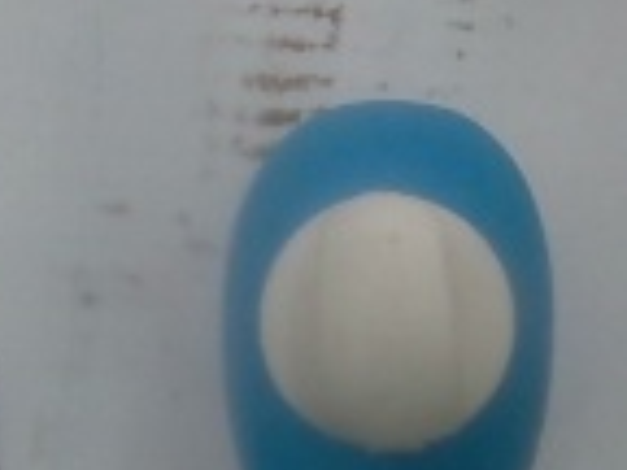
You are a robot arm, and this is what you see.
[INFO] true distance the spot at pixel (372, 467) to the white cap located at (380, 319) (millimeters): 25
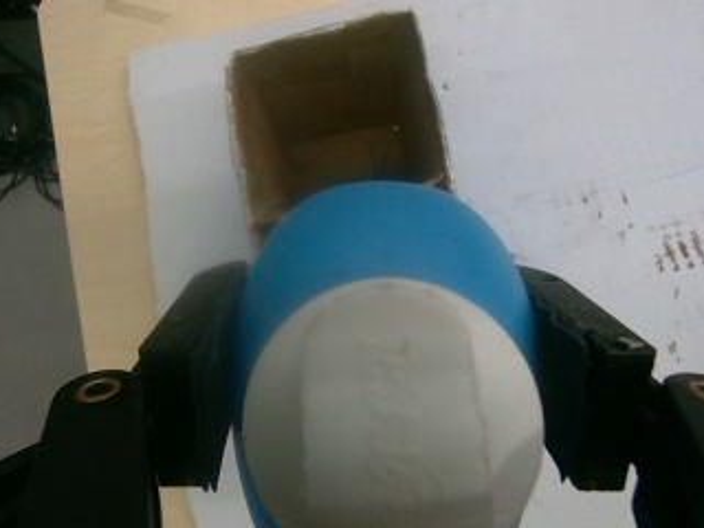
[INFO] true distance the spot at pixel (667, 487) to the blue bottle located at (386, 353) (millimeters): 45
